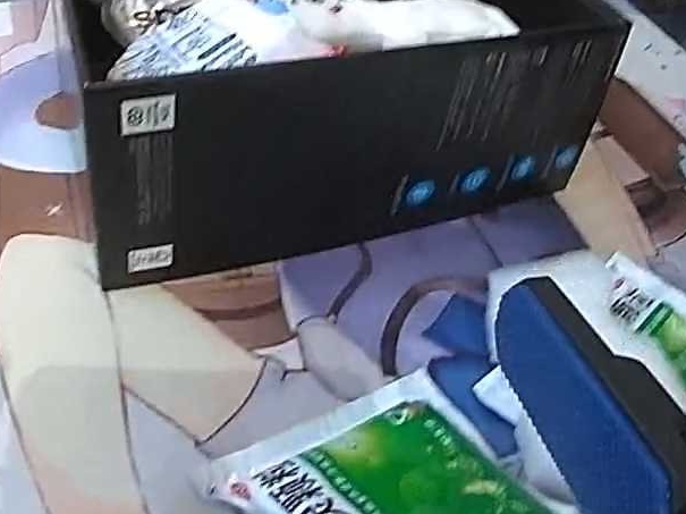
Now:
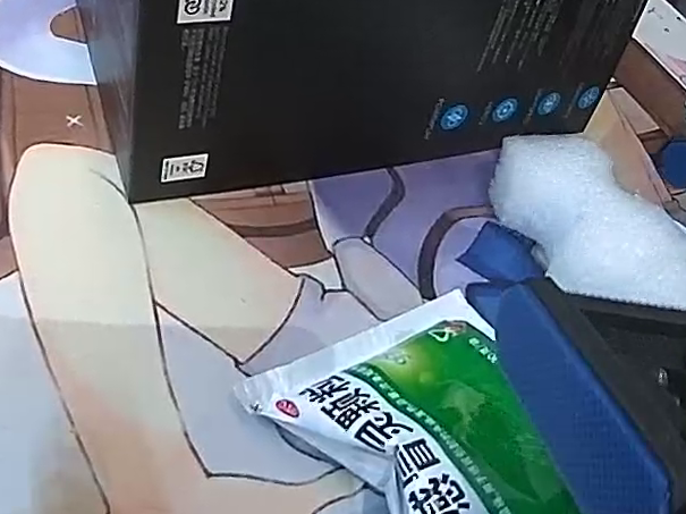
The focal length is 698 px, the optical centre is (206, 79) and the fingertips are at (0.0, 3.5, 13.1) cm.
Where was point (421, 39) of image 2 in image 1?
[376, 123]
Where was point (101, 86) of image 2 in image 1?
[79, 175]
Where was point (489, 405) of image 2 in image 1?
[435, 486]
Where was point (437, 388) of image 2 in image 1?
[385, 470]
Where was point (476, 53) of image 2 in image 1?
[435, 132]
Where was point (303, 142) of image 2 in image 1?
[265, 228]
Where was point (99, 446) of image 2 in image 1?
out of view
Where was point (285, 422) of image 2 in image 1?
[237, 503]
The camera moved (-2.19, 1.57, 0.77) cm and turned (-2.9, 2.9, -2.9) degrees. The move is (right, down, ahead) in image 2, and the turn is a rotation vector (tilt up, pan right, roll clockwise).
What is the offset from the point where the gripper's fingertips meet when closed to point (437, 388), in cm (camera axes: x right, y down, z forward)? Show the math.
In image 1: (385, 470)
Lens distortion: large, but it mostly cancels out here
Without the rotation = (385, 470) rotated by (2.9, -2.9, 2.9) degrees = (325, 428)
Parallax in x = 325 - 437 = -112 px
Pixels from centre = 325 - 206 = 119 px
Depth = (focal length × move right - pixels from centre × move ahead) / parallax = (698 × (-2.19) - 119 × 0.77) / (-112) = (-1528.62 - 91.63) / (-112) = -1620.25 / (-112) = 14.5 cm
Right of the camera ≈ 5.4 cm
Down from the camera ≈ 7.2 cm
From the fingertips = (right, down, depth) - fingertips = (5.4, 7.2, 14.5) - (0.0, 3.5, 13.1) = (5.4, 3.7, 1.4) cm
Between the fingers? no
